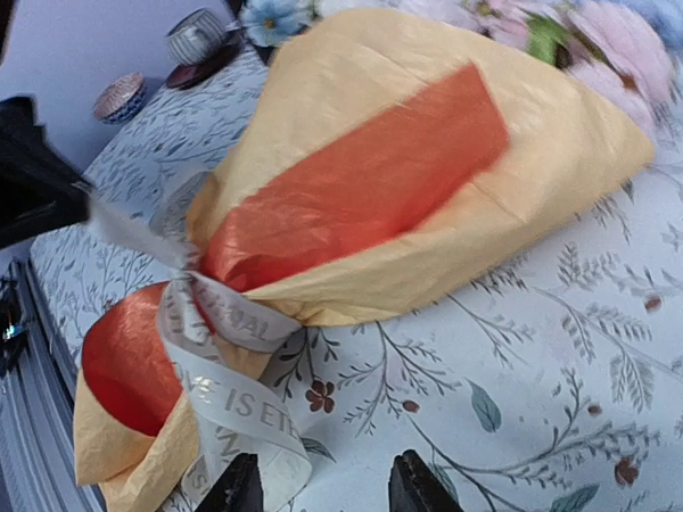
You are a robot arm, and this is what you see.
Q: which way from the blue bloom at column 271, row 22 are the jaws in the image, right or left?
A: right
Q: Horizontally in the frame, is the hand to the right or left of the ribbon at column 241, row 414?
A: right
Q: Using the blue bloom at column 271, row 22 as the baseline, is the ribbon at column 241, row 414 farther from the camera or closer to it?
A: closer
